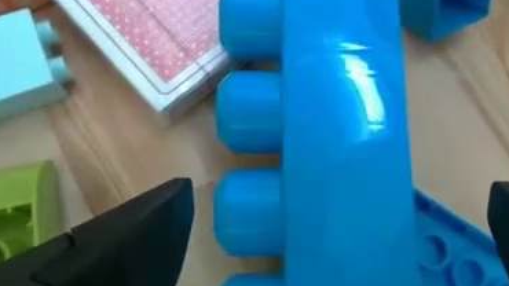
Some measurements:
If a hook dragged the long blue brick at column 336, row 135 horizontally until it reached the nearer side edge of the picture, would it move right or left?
Right
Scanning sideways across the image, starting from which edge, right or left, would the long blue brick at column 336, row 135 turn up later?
Left
